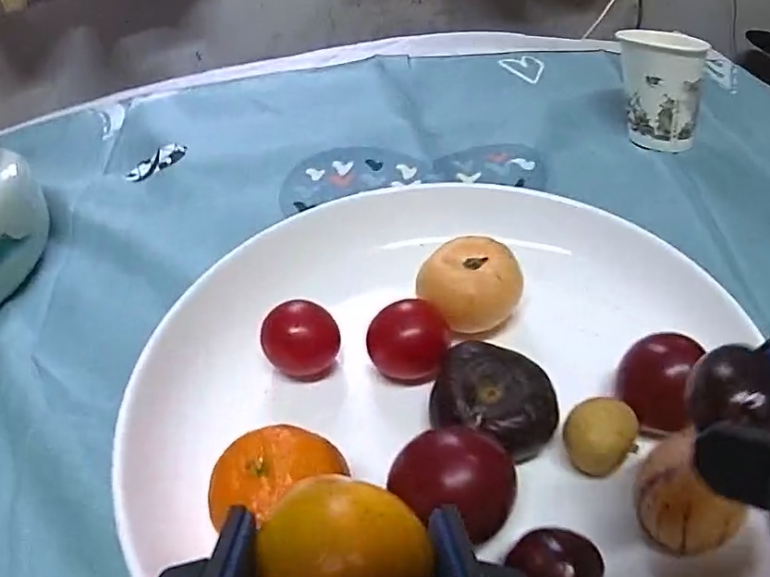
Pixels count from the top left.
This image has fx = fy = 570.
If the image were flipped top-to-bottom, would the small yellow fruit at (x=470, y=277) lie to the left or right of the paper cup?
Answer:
left
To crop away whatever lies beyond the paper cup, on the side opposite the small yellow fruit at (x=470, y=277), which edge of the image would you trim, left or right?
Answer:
right
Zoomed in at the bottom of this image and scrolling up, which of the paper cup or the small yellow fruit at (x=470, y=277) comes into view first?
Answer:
the small yellow fruit
